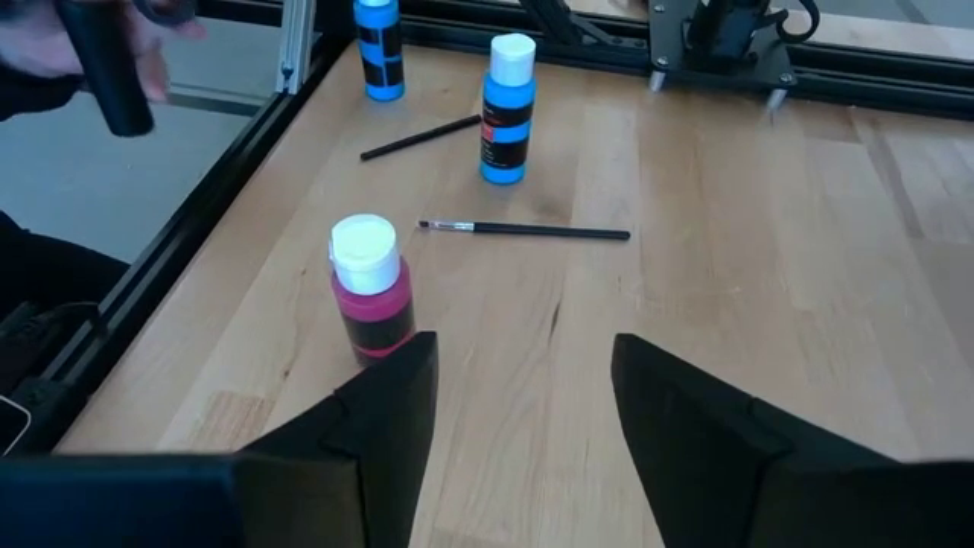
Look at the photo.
With 5 centimeters more along my pointing direction, would I still be short of the pink bottle seen at column 370, row 289? Return a boolean.
True

I'm aiming for the pink bottle seen at column 370, row 289: left or right from here?
Left.

